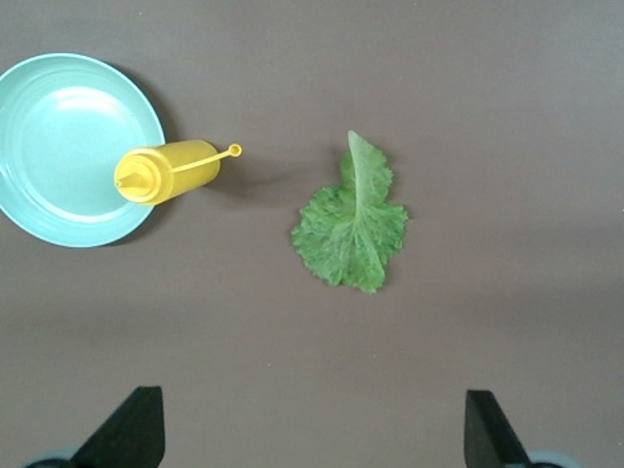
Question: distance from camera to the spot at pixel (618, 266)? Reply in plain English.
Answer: It's roughly 540 mm from the lens.

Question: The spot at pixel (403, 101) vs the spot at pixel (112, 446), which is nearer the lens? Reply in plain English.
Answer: The spot at pixel (112, 446), by the look of it.

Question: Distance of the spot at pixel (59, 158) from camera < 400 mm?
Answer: no

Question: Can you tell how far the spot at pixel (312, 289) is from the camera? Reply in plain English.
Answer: About 580 mm.

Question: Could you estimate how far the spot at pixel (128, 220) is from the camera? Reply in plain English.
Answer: Close to 560 mm.

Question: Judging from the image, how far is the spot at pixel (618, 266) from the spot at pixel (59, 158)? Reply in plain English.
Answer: Roughly 615 mm in a straight line.

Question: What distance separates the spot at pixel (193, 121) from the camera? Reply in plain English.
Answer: Estimated at 549 mm.

